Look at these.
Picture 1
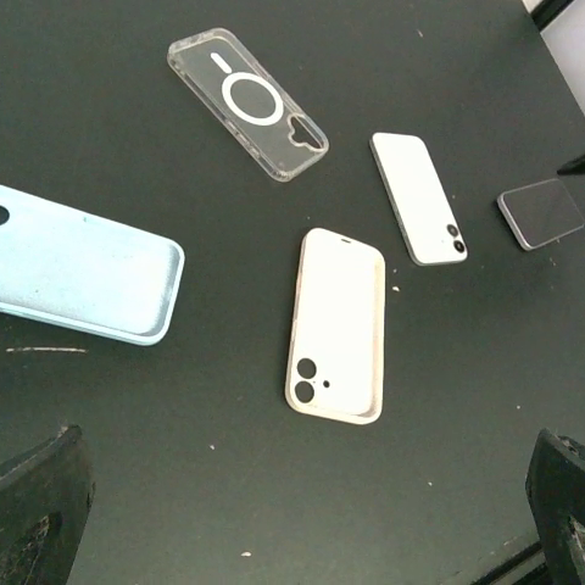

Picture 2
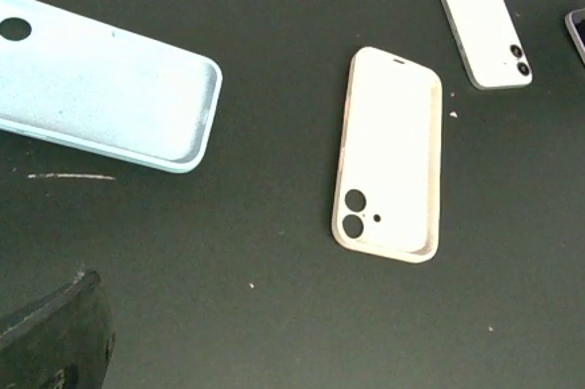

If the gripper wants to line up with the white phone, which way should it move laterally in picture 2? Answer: right
